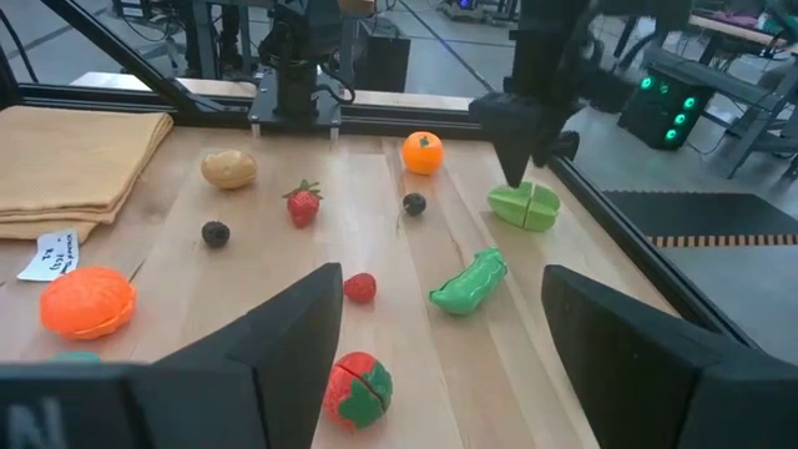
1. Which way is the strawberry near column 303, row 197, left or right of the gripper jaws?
Hmm, left.
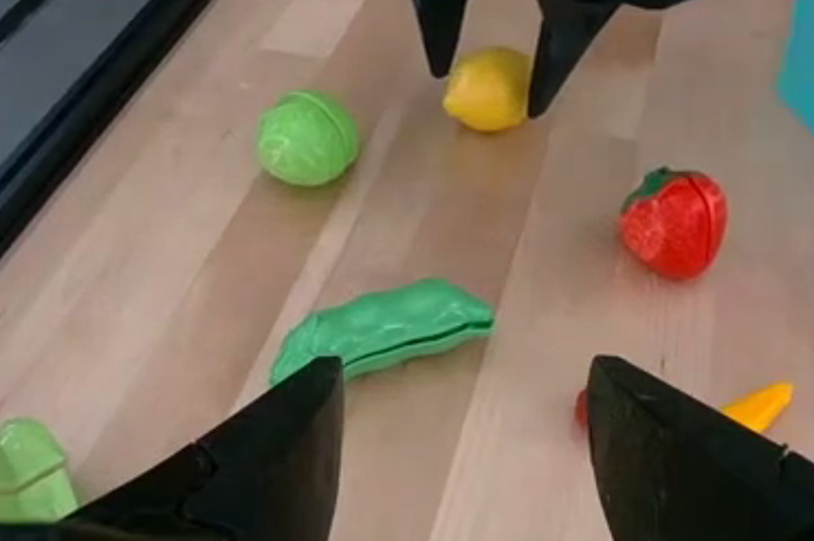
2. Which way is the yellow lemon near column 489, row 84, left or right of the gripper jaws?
Hmm, right.
